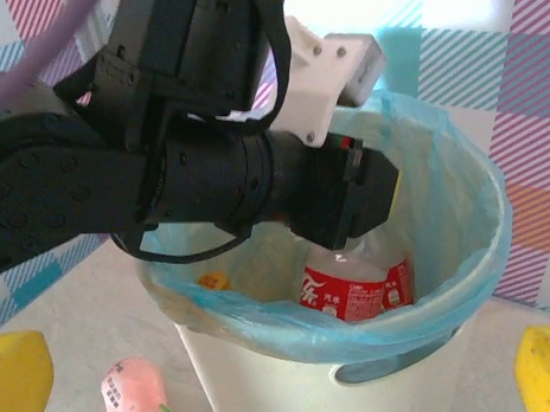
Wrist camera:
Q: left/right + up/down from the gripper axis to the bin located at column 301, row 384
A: Right: 1.4 centimeters / down: 15.3 centimeters
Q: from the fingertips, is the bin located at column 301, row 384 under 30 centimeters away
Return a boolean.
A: True
